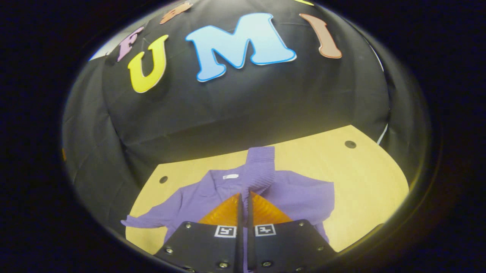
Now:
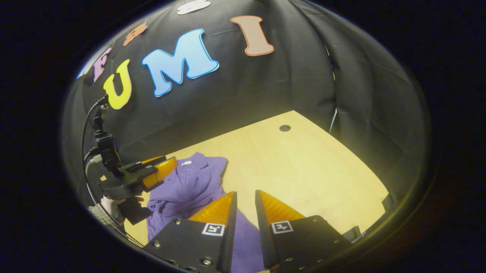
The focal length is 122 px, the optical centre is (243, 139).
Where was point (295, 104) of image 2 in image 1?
[354, 118]
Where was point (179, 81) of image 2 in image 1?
[238, 65]
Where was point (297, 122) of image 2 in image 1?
[361, 139]
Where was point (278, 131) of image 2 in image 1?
[344, 146]
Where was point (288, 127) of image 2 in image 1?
[353, 144]
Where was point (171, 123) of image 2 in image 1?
[213, 119]
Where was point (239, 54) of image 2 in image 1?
[311, 51]
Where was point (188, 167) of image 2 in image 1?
[234, 182]
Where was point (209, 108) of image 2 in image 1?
[271, 108]
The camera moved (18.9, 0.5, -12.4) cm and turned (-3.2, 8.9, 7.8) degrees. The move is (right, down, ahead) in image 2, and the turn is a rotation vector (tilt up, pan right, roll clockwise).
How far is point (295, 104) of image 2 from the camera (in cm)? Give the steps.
Match in image 1: (354, 118)
Lens distortion: too large to triangulate
Estimated depth ≈ 64.3 cm
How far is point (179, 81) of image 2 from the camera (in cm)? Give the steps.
Match in image 1: (238, 65)
Lens distortion: too large to triangulate
Estimated depth ≈ 45.5 cm
